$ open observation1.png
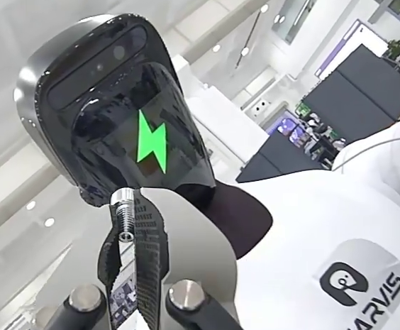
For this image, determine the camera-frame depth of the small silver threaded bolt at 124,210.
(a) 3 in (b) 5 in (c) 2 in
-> (b)
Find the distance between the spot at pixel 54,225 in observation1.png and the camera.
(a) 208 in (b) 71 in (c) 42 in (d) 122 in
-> (a)
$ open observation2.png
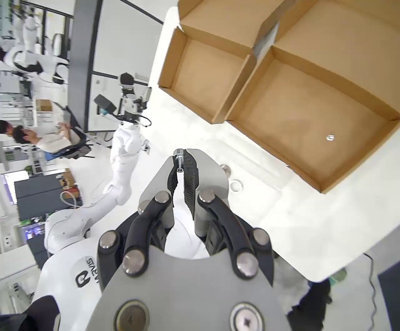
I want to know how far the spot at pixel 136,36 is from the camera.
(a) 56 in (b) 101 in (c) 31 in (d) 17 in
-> (c)
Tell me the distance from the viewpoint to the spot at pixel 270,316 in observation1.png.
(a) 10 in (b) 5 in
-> (a)
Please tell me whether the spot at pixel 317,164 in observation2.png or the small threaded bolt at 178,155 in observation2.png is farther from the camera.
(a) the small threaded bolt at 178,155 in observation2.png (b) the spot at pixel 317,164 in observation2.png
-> (b)
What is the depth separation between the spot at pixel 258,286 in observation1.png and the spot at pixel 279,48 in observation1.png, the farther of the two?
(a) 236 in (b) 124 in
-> (a)
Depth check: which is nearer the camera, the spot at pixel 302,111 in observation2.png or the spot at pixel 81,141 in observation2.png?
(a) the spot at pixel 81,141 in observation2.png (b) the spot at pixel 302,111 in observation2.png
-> (b)
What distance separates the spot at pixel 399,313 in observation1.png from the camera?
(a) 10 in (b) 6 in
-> (a)
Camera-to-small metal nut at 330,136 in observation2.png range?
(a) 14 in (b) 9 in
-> (a)
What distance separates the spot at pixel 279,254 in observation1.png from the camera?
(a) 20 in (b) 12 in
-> (b)
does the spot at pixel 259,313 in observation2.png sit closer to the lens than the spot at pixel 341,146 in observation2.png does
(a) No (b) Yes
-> (b)
